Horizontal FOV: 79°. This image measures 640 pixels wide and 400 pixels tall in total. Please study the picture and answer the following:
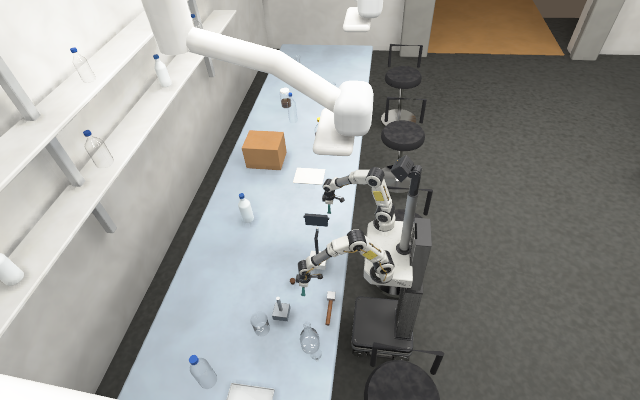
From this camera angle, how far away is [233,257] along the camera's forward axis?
267.8 centimetres

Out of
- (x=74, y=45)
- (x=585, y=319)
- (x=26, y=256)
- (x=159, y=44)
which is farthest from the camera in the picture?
(x=585, y=319)

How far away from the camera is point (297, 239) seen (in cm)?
275.6

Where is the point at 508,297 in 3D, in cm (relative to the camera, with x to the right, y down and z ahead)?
(159.0, 82.2, 328.7)

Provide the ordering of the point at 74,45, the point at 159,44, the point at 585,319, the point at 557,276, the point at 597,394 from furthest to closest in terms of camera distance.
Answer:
the point at 557,276
the point at 585,319
the point at 597,394
the point at 74,45
the point at 159,44

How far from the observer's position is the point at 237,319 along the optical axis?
7.747 feet

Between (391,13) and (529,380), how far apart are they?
525.2cm

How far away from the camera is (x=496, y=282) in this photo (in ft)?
11.12

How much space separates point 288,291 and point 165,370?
32.11 inches

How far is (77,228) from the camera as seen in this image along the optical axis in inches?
88.06

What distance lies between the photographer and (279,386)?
2.08 m

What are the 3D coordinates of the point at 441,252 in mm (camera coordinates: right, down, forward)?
(1133, 489, 3634)

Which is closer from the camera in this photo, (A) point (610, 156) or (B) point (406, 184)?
(B) point (406, 184)

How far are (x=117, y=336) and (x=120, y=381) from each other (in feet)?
1.14

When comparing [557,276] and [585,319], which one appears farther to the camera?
[557,276]

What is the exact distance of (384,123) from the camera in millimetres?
4902

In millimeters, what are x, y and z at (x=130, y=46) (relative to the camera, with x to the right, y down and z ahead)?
(-1303, -1055, 2680)

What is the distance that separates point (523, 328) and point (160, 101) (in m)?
3.41

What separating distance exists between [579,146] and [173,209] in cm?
459.3

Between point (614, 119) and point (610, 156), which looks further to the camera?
point (614, 119)

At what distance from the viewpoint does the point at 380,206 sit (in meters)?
2.23

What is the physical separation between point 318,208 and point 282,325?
3.122 ft

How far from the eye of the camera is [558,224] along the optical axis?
12.421 feet
